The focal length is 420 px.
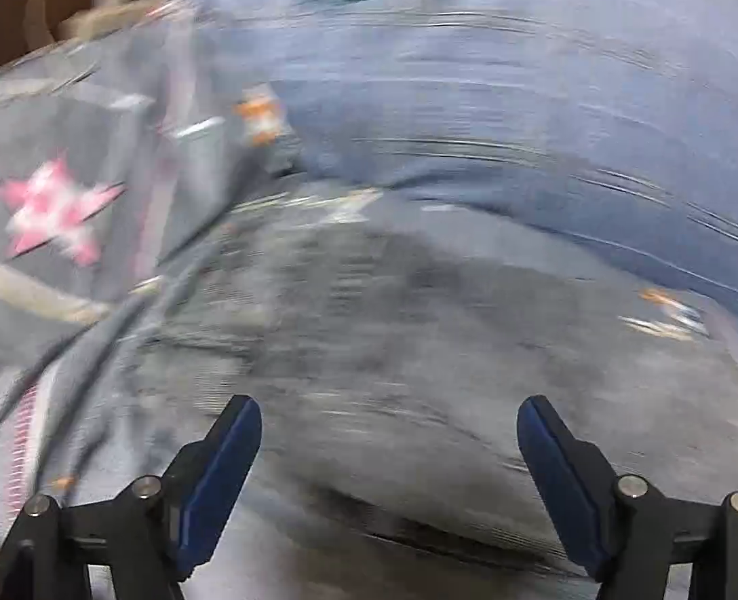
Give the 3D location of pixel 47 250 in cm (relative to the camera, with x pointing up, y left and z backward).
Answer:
(3.0, 20.6, -20.8)

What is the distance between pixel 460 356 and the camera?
0.254m

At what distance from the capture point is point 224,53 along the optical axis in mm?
421

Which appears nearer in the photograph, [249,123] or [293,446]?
[293,446]

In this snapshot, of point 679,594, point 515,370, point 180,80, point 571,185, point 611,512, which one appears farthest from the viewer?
point 571,185

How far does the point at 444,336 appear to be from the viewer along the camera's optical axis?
0.876ft

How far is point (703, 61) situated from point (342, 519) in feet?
2.053

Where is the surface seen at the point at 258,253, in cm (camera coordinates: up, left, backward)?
(3.6, 8.6, -31.6)

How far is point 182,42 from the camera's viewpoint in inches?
14.90

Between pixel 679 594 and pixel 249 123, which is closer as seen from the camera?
pixel 679 594

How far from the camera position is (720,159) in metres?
0.378

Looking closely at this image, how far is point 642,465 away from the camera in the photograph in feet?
0.636

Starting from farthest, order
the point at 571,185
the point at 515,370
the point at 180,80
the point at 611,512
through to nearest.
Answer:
the point at 571,185
the point at 180,80
the point at 515,370
the point at 611,512

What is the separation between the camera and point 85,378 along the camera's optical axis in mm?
189

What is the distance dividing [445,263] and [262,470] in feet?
0.691

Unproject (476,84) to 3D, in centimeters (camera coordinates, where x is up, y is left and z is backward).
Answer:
(24.6, -12.1, -42.2)

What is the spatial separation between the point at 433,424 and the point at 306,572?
104 mm

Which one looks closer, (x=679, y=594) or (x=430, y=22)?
(x=679, y=594)

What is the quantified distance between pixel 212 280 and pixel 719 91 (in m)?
0.623

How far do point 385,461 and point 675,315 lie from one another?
0.333 m

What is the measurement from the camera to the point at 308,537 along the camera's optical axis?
168mm

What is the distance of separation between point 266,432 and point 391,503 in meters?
0.072

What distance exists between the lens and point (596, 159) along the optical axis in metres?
0.423
